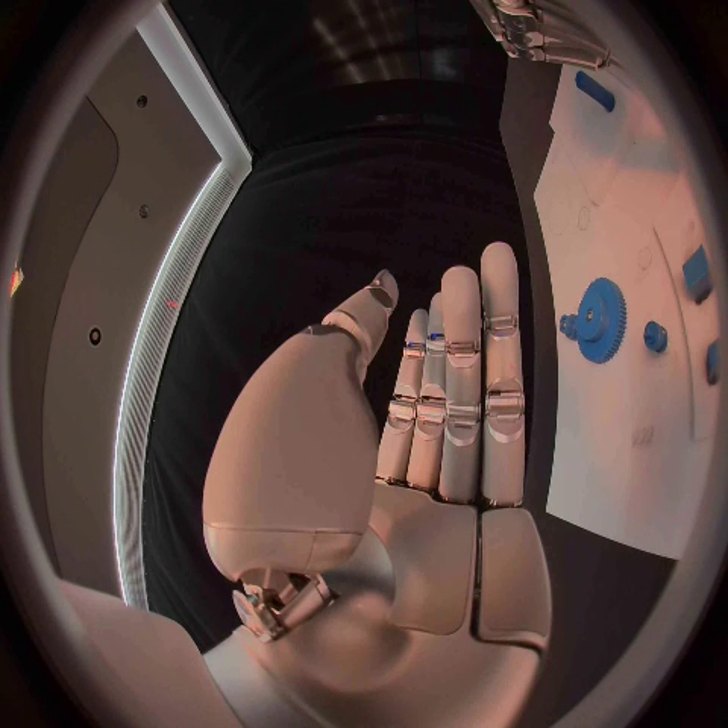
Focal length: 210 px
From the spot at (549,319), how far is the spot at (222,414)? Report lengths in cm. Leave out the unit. 97.1
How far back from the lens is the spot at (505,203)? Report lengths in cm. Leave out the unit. 64.3
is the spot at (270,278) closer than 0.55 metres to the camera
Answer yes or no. No
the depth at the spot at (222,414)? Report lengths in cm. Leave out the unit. 68.1
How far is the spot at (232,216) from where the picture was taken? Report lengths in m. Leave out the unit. 1.039
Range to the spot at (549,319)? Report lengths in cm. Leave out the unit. 22.0
